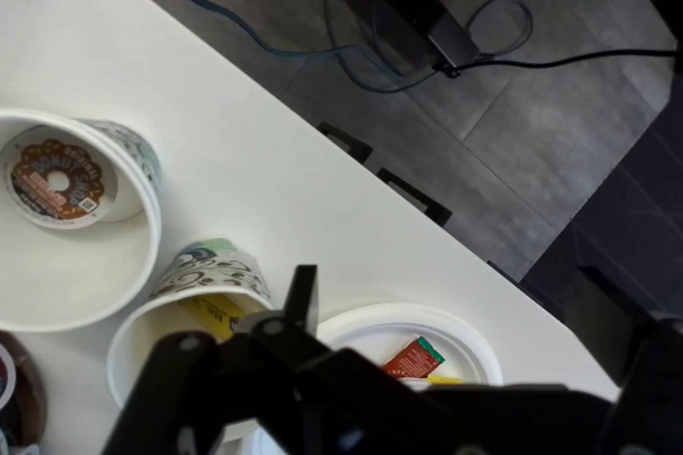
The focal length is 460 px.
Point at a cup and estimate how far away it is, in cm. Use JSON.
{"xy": [39, 279], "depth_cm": 20.7}
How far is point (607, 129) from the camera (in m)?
1.349
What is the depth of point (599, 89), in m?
1.305
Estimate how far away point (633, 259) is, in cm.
154.6
